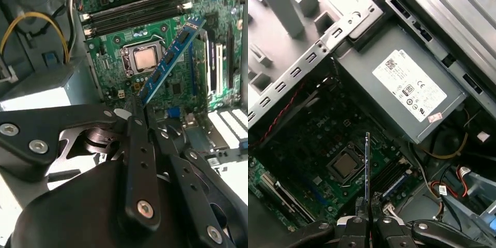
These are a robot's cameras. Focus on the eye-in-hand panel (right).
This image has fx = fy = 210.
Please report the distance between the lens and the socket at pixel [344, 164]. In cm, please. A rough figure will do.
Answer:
36 cm
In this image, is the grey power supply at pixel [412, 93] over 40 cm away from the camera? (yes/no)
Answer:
No
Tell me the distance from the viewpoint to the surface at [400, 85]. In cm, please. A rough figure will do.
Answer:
23 cm
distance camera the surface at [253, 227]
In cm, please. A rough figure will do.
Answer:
30 cm
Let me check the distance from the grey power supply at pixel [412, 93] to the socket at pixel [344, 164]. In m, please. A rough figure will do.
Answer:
0.19 m
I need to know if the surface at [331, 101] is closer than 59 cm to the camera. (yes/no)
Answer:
Yes
